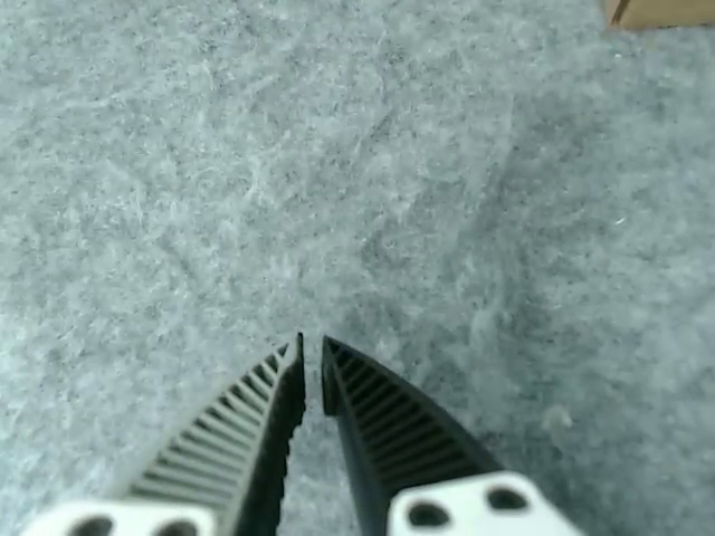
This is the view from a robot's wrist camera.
What depth would a depth sensor at the camera report for the spot at (446, 283)? In mm, please.
=> 161 mm
What's the depth of the spot at (146, 166) in this frame? In mm, please.
=> 191 mm
Where along the depth axis is the spot at (608, 352), counting from the camera? In mm, please.
=> 150 mm
Compare the spot at (702, 427) with the spot at (569, 46): which one is closer to the camera?
=> The spot at (702, 427)
how far away is the spot at (332, 283) from the camera in this shot
In mm, please.
=> 166 mm
Give me the depth of the spot at (485, 41). In mm, please.
=> 186 mm
